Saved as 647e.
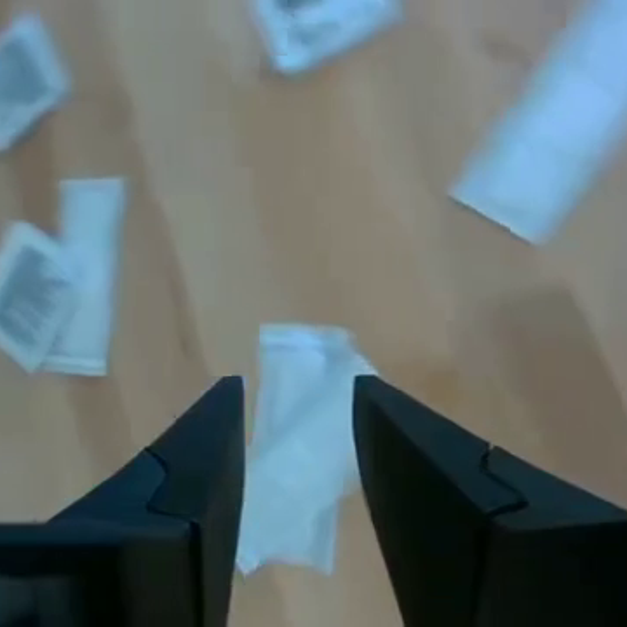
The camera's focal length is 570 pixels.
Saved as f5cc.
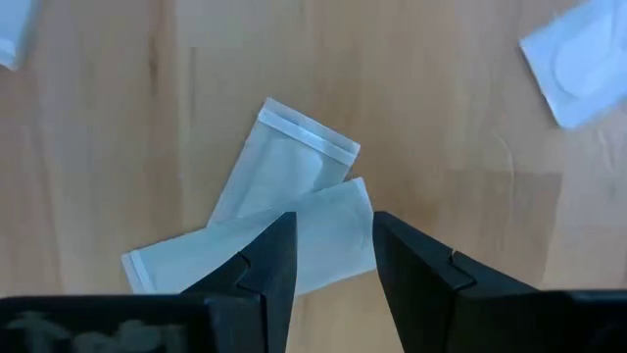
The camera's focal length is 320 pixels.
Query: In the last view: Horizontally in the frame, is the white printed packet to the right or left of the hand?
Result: Right
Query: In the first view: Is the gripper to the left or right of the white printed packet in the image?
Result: Right
